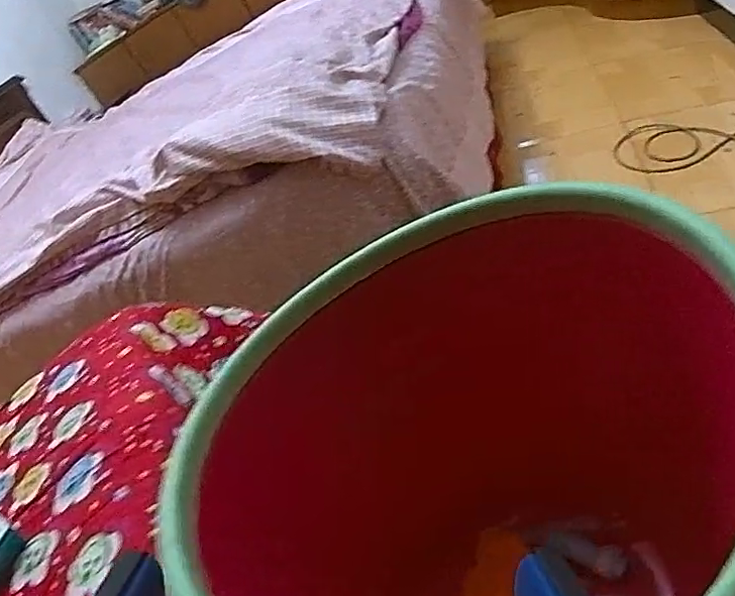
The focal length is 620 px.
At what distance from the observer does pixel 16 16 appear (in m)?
2.979

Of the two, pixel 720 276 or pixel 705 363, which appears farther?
pixel 705 363

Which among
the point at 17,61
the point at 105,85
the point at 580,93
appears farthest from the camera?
the point at 105,85

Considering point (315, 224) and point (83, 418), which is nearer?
point (83, 418)

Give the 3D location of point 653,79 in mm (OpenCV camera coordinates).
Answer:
(859, -690, 1662)

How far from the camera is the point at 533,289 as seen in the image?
0.303 metres

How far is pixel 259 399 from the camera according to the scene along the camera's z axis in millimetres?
289

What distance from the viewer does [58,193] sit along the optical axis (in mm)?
1513

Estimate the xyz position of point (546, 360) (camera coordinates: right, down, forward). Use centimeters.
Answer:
(9.7, 3.2, 32.5)

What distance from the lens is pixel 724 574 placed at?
0.132 m

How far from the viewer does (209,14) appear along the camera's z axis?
303.8cm

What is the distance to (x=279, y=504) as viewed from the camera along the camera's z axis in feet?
0.931

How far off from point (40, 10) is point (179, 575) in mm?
4030

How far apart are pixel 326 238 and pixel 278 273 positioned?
0.097m

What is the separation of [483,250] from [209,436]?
0.157 metres

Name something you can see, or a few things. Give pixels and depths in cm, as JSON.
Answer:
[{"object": "bin", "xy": [486, 421], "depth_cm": 35.5}]

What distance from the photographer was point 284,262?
900mm

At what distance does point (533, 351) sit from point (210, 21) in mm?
3281
